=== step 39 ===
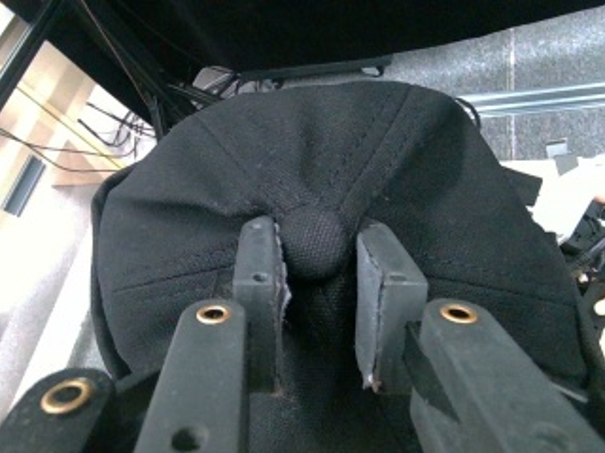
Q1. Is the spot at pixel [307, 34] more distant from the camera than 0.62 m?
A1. yes

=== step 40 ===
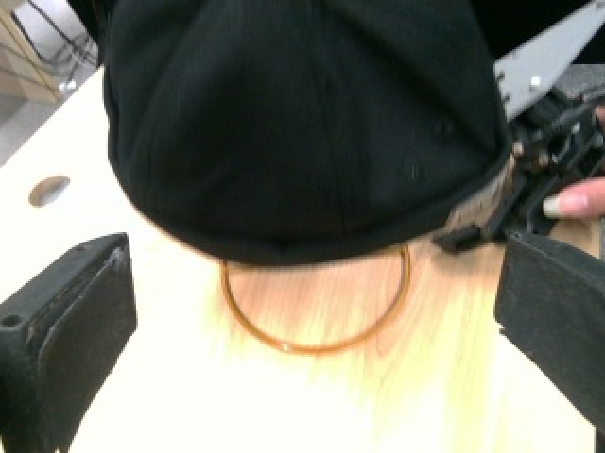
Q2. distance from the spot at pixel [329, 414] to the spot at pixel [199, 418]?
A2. 0.09 m

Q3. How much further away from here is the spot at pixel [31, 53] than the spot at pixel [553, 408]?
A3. 1.10 m

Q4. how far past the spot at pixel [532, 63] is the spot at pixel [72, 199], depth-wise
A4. 0.15 m

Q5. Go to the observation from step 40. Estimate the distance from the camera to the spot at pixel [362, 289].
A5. 0.33 m

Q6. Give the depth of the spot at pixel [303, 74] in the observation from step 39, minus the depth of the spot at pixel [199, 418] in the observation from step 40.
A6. 1.21 m

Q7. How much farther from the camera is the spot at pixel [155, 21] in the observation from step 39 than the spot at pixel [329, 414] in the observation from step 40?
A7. 1.06 m

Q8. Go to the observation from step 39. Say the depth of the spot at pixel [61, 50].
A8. 1.12 m

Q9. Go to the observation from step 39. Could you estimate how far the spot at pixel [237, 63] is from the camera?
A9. 1.51 m

